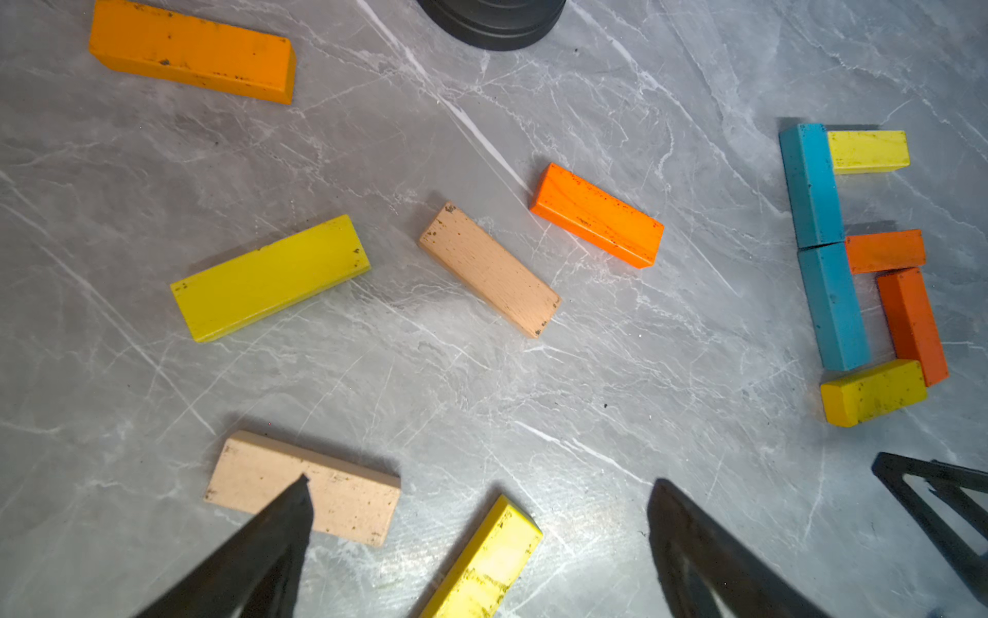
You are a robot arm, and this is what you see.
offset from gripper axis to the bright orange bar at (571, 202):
0.056 metres right / 0.042 metres up
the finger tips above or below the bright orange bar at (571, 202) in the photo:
below
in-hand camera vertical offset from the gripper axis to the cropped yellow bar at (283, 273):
0.020 metres up
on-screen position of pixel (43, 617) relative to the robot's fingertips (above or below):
below
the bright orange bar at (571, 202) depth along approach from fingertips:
0.160 metres
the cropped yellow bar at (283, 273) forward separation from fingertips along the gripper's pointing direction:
0.103 metres
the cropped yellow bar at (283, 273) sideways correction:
0.103 metres left
